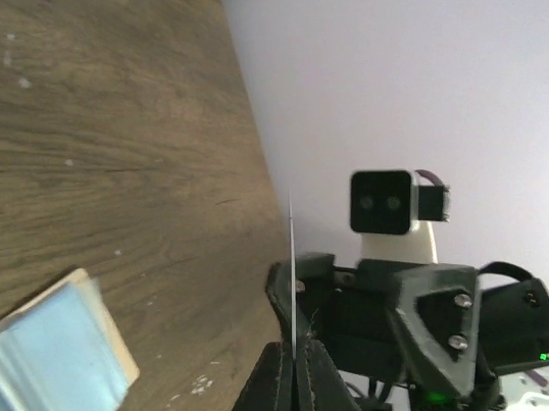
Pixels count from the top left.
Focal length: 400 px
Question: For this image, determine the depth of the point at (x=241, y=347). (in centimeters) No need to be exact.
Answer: 51 centimeters

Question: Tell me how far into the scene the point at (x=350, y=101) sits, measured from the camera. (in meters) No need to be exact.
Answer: 0.76 meters

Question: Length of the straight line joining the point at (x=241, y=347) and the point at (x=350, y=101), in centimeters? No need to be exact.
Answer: 49 centimeters

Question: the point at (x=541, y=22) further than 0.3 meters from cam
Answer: yes

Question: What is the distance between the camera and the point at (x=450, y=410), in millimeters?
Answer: 292 millimeters

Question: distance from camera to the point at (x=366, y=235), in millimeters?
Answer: 259 millimeters

